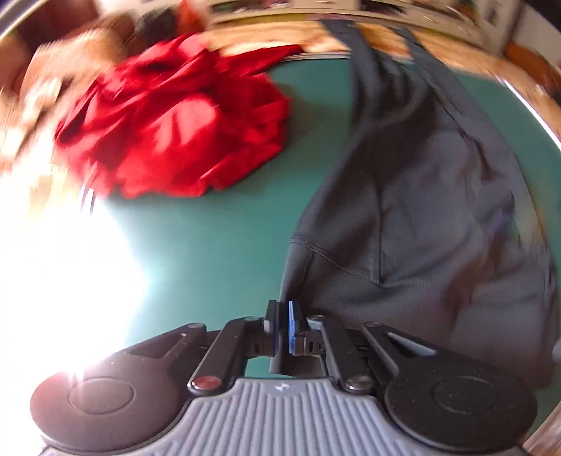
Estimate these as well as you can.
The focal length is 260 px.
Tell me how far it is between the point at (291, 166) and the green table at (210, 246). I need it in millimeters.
105

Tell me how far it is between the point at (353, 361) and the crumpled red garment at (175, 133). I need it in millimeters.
212

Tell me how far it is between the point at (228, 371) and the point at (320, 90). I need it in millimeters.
340

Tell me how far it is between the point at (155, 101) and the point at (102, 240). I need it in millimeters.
137

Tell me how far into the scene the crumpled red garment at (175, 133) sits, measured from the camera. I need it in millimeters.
196

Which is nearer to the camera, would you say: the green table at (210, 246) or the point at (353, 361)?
point at (353, 361)

